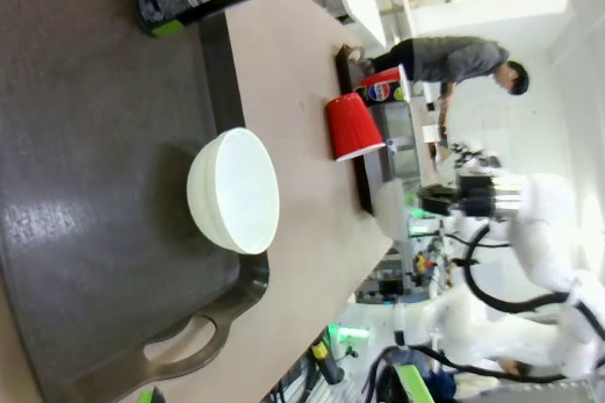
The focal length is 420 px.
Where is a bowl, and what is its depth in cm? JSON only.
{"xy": [231, 184], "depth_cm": 34.7}
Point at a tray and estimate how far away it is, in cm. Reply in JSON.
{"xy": [96, 112], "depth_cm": 28.8}
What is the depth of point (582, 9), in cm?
282.8
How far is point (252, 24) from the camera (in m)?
0.527
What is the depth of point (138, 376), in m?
0.277
